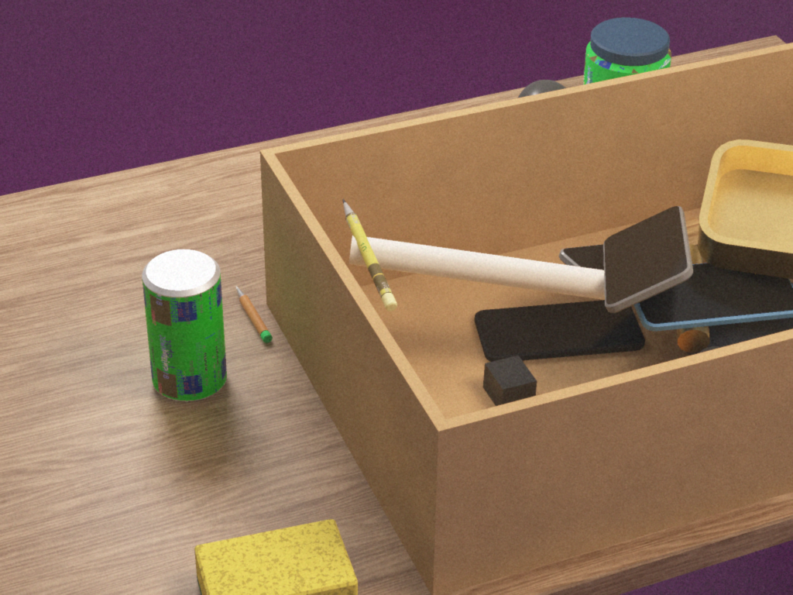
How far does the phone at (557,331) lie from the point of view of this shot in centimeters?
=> About 158cm from the camera.
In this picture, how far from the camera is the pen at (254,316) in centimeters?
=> Approximately 160cm.
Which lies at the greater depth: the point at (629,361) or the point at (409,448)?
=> The point at (629,361) is the farther one.
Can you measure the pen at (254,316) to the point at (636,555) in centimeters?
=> Around 44cm.
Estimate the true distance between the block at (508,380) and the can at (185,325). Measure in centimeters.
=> Estimated: 28cm.
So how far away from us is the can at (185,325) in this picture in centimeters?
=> Estimated at 146cm.
